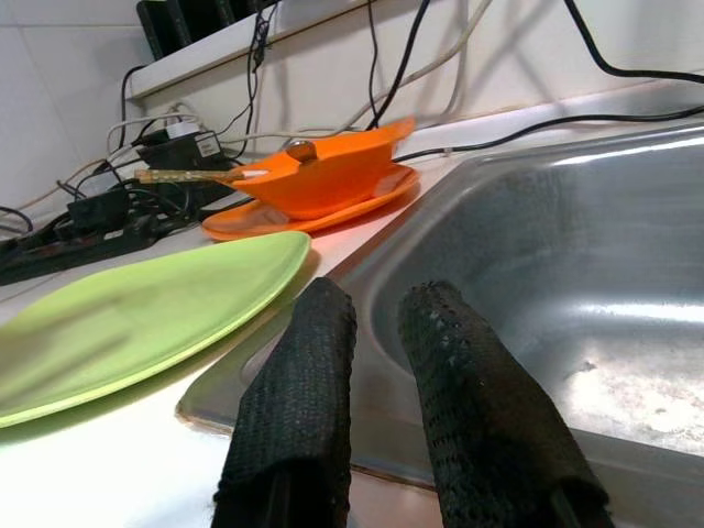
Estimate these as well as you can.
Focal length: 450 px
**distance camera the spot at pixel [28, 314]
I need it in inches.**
13.2

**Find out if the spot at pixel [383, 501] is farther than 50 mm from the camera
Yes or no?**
yes

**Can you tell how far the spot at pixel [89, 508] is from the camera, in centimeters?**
14.9

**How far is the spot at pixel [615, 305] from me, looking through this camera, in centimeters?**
41.5

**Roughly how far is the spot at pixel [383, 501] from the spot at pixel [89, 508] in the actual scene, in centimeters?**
10.6

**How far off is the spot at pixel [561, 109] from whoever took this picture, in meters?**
0.481

